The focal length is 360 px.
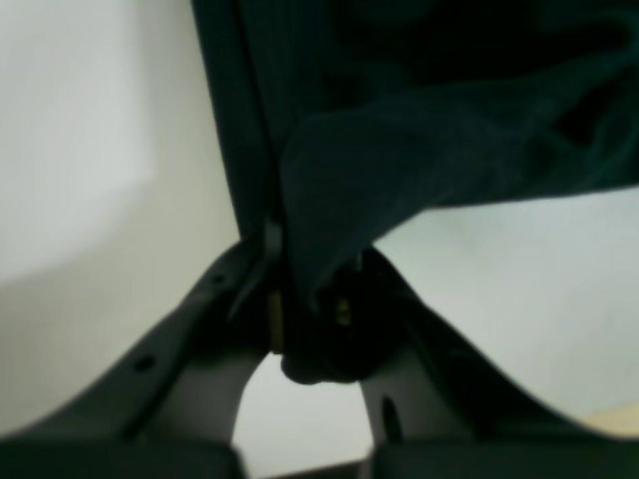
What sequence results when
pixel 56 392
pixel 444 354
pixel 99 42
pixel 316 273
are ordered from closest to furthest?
pixel 444 354, pixel 316 273, pixel 99 42, pixel 56 392

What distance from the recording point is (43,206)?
17.5 cm

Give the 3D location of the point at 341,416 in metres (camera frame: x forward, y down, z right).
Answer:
(0.196, 0.097, 0.012)

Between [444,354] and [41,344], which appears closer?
[444,354]

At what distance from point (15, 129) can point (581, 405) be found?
308 millimetres

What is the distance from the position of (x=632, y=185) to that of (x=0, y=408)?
36.2cm

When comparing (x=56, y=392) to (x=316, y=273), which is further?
(x=56, y=392)

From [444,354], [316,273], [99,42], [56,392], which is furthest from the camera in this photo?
[56,392]

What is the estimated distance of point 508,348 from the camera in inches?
7.01

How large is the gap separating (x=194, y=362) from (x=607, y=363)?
198 mm

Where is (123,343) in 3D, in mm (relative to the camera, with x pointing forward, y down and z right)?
(195, 57, -108)

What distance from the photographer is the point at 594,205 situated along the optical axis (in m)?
0.15

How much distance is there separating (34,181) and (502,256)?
0.23 m

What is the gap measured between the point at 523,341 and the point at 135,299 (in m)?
0.20

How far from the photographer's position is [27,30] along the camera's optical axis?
0.500ft

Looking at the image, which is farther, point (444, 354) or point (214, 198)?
point (214, 198)

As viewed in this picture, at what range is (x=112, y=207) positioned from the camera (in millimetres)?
172

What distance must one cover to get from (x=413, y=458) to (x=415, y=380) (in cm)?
2.9

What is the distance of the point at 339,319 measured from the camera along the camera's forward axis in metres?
0.10

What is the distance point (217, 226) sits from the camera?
0.17 meters

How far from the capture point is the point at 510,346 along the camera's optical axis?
0.582 ft

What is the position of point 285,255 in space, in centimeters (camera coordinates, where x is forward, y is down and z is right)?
(9.7, 0.4, -0.9)

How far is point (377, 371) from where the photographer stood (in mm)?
89
